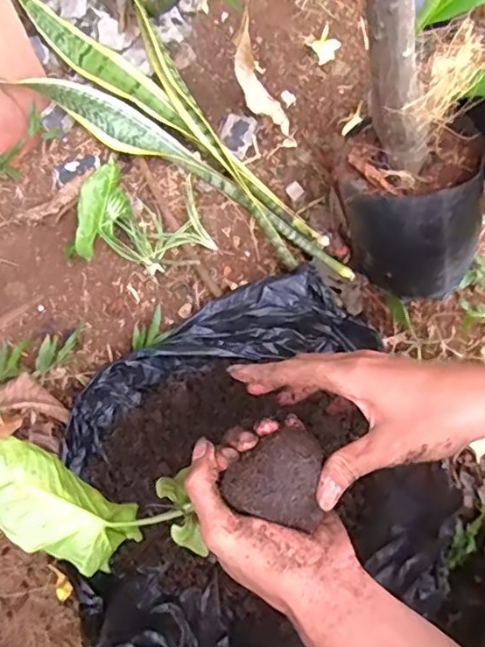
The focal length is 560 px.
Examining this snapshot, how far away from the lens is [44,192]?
710 millimetres

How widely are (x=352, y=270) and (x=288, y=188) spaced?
0.441 ft

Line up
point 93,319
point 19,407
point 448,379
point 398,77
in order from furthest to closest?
1. point 93,319
2. point 19,407
3. point 398,77
4. point 448,379

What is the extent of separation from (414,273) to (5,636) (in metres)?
0.57

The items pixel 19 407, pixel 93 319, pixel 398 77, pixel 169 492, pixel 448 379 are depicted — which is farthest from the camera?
pixel 93 319

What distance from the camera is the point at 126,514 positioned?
420 millimetres

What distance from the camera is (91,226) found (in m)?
0.67

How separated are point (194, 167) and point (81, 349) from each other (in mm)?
266

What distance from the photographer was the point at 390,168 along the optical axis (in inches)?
24.26

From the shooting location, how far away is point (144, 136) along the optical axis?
2.330 ft

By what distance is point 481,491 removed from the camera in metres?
0.64

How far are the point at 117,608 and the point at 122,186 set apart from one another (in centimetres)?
48.0

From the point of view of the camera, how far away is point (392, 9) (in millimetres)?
449

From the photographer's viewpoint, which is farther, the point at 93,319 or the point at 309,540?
the point at 93,319

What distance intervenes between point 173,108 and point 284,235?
0.719 feet

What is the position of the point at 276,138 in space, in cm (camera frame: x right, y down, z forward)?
(4.5, -24.7, 74.1)

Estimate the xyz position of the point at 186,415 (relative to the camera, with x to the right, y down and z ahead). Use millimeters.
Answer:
(-61, 99, 612)

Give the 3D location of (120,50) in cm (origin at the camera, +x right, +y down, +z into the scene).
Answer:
(-16.1, -36.1, 72.4)

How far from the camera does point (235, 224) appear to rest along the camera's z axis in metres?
0.71

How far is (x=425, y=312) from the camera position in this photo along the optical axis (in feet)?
2.30

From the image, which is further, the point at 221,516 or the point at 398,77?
the point at 398,77

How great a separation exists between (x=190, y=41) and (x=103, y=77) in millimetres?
133

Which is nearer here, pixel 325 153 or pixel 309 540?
pixel 309 540
